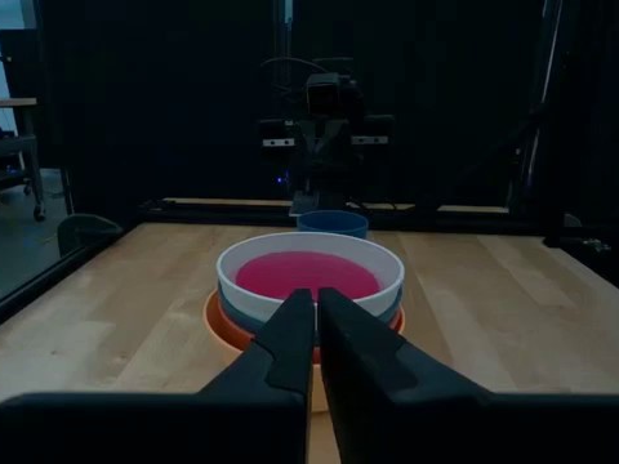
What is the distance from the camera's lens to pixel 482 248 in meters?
0.721

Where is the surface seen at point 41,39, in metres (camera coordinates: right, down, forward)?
(-0.830, -0.599, 1.224)

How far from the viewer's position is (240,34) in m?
1.154

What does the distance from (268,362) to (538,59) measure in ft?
4.264

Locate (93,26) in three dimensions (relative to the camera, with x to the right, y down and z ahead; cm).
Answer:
(-64.4, -61.5, 119.2)

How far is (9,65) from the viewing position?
10.814 feet

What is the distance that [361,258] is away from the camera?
39.3 cm

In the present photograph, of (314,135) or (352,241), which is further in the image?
(314,135)

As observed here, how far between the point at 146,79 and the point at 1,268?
1839mm

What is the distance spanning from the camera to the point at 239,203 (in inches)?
36.11

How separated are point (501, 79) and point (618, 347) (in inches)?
35.34

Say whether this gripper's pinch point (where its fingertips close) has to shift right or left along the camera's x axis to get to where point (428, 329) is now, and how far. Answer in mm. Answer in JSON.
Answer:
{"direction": "right", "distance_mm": 129}

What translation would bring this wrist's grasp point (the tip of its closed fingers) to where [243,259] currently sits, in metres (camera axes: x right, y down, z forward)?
(-0.062, 0.005, 0.272)

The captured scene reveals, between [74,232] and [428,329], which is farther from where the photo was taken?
[74,232]

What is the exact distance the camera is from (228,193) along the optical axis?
127.1 cm

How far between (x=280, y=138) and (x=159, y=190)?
0.853 m

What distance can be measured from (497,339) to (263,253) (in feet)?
0.863

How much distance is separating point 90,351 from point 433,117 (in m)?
1.045

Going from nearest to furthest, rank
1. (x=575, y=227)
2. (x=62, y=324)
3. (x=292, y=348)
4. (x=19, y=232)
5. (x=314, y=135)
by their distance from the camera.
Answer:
(x=292, y=348) < (x=62, y=324) < (x=314, y=135) < (x=575, y=227) < (x=19, y=232)

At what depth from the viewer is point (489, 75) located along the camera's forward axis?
114.8 cm

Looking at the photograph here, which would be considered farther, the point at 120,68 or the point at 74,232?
the point at 120,68

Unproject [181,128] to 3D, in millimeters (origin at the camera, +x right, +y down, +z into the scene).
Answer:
(-391, -315, 1242)

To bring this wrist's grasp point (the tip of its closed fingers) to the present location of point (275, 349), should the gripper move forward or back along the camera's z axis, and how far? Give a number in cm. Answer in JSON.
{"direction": "back", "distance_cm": 4.1}

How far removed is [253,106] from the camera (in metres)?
1.195

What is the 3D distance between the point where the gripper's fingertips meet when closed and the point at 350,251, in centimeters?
29.7

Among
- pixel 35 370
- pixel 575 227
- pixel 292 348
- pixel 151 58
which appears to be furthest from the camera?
pixel 151 58

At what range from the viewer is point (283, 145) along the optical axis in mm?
594
